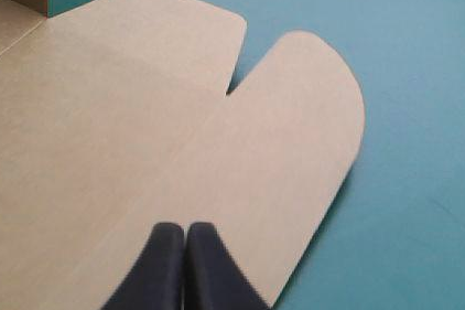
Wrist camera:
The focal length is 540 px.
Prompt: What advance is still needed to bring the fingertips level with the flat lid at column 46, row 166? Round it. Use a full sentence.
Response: The forward offset of the flat lid at column 46, row 166 from the gripper's fingertips along the gripper's pointing direction is 22 centimetres.

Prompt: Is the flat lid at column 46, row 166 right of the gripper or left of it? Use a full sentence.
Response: The side of the gripper that the flat lid at column 46, row 166 is on is the left.

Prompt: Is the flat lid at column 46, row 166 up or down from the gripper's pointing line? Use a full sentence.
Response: For pointing at the flat lid at column 46, row 166, the required vertical shift in the end effector's frame is down.

